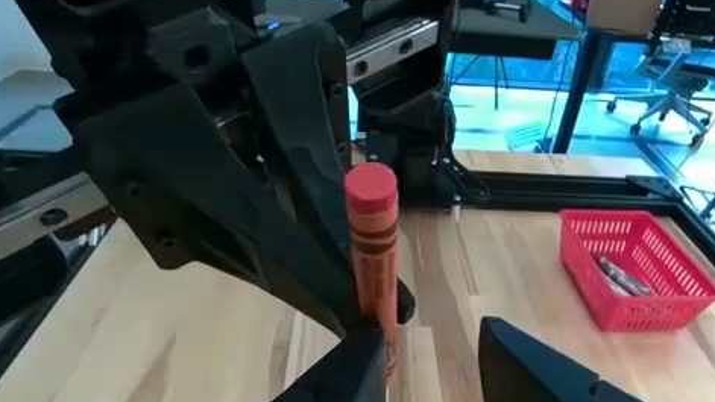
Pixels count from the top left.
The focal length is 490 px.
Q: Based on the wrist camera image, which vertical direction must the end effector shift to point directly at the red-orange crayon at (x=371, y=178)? up
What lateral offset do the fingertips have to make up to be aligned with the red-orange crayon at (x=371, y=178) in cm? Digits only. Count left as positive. 1.4
